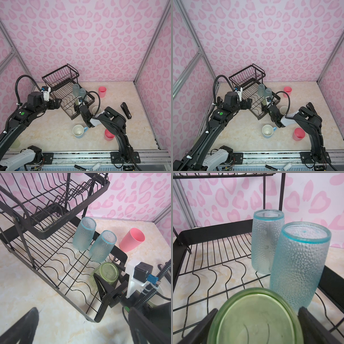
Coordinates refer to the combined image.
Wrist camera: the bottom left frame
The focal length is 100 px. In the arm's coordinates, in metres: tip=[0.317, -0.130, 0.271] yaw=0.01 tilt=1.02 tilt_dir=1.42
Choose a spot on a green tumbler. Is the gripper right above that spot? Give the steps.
Green tumbler: pixel (108, 272)
Spot straight below the gripper: (60, 317)
Error right in the picture ≈ 0.127 m
Error up in the picture ≈ 0.112 m
Picture right, in the arm's axes = (cos(yaw), sin(yaw)) = (cos(0.01), sin(0.01)) = (1.000, 0.010)
Picture up, in the arm's axes = (-sin(yaw), cos(yaw)) = (-0.010, 1.000)
Move = error right × picture right + error up × picture up = 0.127 × (1.000, 0.010) + 0.112 × (-0.010, 1.000) = (0.126, 0.113) m
New position = tip + move = (0.317, -0.130) + (0.126, 0.113) = (0.443, -0.017) m
Length of the move = √(0.126² + 0.113²) = 0.169 m
Lined up (within 0.02 m)? 0.169 ≥ 0.02, so no
